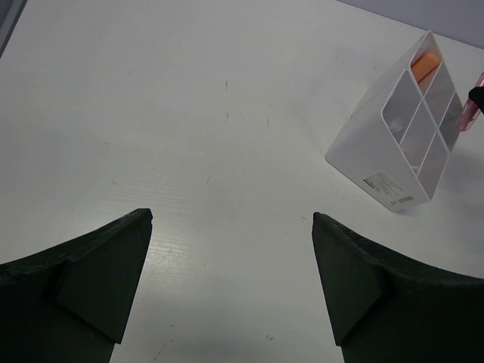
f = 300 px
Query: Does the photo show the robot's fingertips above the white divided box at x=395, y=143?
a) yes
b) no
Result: b
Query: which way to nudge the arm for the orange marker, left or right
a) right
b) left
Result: a
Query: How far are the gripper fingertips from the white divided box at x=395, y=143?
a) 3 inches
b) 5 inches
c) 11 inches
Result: c
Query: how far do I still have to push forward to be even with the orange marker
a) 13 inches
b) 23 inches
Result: a
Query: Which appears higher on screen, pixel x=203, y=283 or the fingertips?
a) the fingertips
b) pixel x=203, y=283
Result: a
